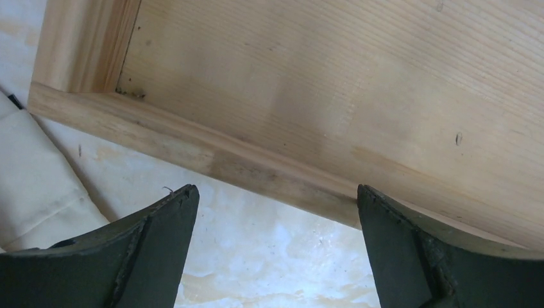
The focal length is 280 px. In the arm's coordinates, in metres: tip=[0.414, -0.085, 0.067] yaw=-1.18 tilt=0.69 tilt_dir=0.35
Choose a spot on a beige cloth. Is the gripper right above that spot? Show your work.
Beige cloth: at (50, 213)
Spot straight below the gripper: (276, 190)
Offset right in the picture ≈ -0.150 m
Offset up in the picture ≈ -0.025 m
Picture right, in the arm's axes = (cos(yaw), sin(yaw)) = (cos(-1.18), sin(-1.18)) = (0.381, -0.925)
Picture up, in the arm's axes = (-sin(yaw), cos(yaw)) = (0.925, 0.381)
Move = offset right · picture right + offset up · picture up = -0.150 · (0.381, -0.925) + (-0.025) · (0.925, 0.381) = (-0.080, 0.129) m
Goal = tip + move = (0.414, -0.085) + (-0.080, 0.129) = (0.334, 0.044) m
Distance to move = √((-0.080)² + 0.129²) = 0.152 m
Lined up (within 0.02 m)? 0.152 ≥ 0.02, so no
